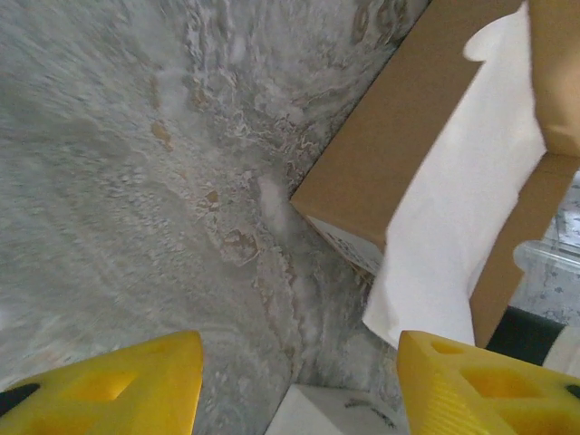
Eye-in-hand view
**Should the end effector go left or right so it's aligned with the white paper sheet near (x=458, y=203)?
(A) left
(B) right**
B

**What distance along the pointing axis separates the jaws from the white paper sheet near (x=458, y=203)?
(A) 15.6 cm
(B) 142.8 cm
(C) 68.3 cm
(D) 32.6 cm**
A

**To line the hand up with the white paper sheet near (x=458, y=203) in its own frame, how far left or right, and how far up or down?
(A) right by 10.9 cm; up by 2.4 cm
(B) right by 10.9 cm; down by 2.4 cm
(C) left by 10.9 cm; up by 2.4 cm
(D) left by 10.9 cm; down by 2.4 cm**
B

